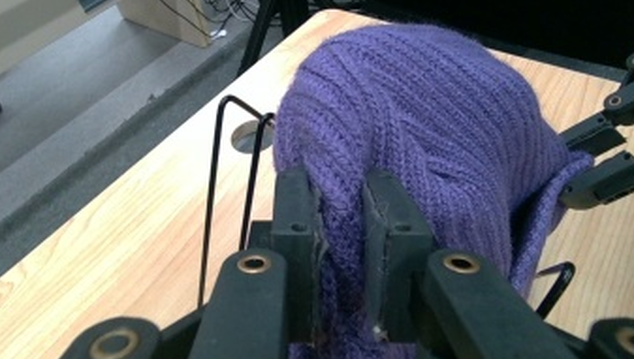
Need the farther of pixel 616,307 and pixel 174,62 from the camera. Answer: pixel 174,62
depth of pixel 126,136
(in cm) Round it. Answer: approximately 132 cm
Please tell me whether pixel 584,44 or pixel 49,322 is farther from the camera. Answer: pixel 584,44
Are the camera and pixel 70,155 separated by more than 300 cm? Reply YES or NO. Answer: NO
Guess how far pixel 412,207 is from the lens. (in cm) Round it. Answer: approximately 9 cm
